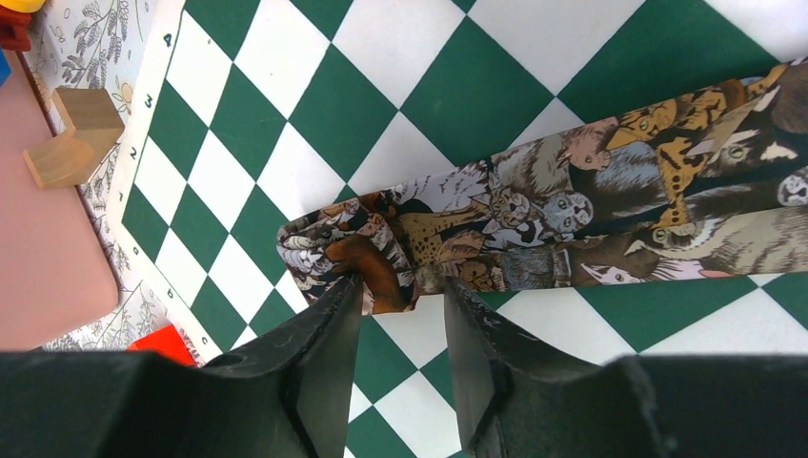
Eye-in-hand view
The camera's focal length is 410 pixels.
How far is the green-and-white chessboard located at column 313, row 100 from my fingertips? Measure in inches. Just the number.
3.1
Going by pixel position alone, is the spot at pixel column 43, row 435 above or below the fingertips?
below
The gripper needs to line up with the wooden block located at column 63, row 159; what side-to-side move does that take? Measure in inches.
left by 8.2
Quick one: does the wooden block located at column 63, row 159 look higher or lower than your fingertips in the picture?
higher
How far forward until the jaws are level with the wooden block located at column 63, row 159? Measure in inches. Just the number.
4.5
